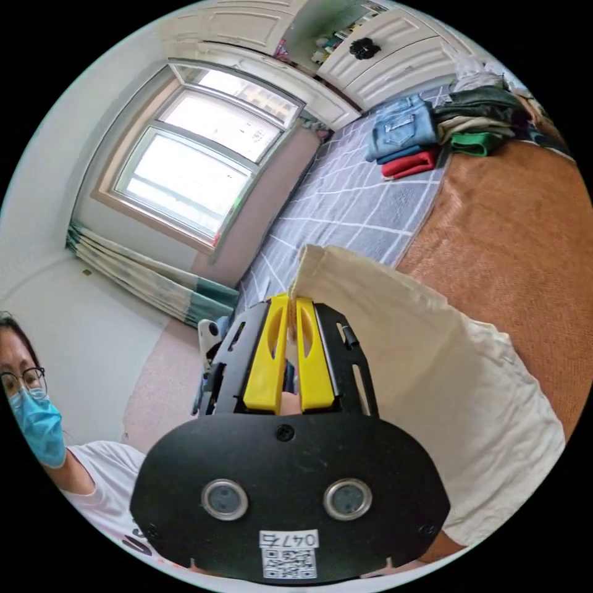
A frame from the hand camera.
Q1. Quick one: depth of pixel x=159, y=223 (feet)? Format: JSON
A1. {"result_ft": 3.8}

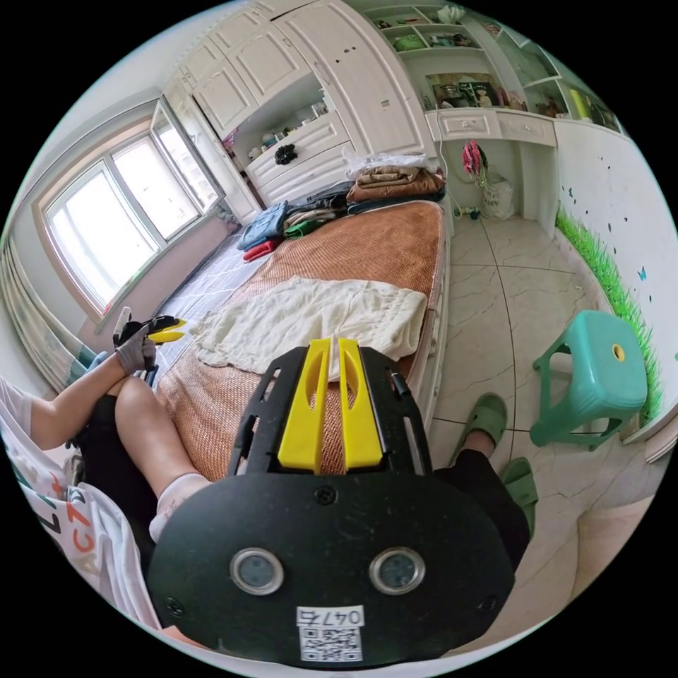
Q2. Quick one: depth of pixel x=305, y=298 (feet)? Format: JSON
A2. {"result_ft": 1.2}

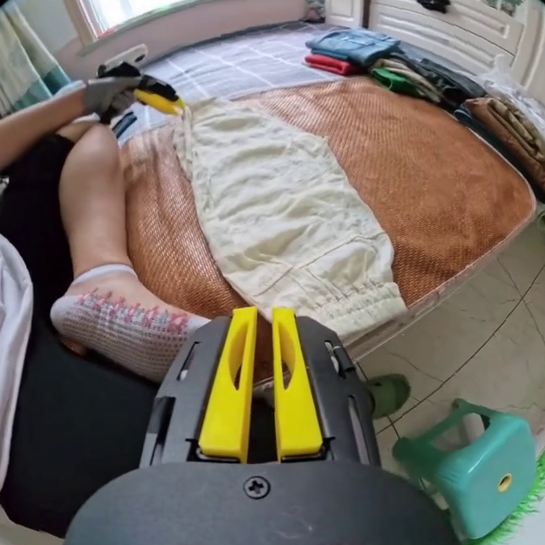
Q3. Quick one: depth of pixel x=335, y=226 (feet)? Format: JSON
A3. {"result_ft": 0.9}

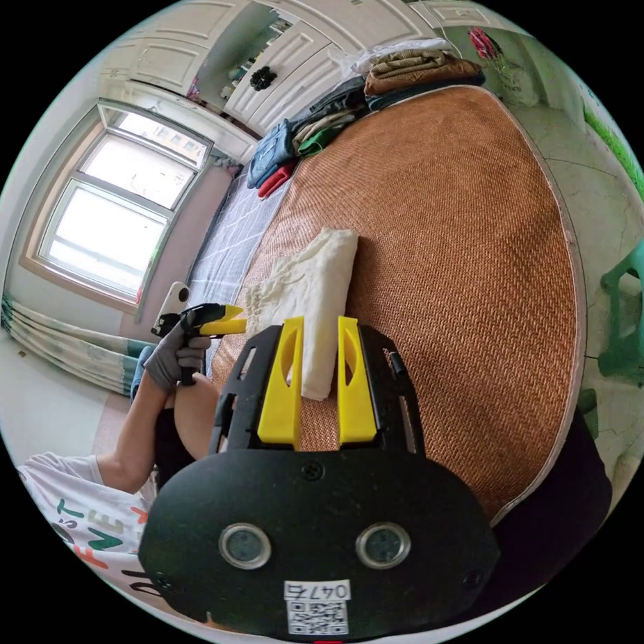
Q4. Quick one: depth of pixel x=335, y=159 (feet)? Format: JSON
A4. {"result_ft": 1.3}

